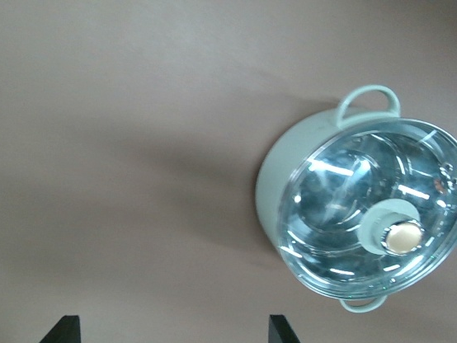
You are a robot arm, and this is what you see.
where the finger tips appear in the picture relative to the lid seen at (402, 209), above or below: below
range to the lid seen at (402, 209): 347 millimeters
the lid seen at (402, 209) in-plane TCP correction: 237 millimeters to the right / 37 millimeters up
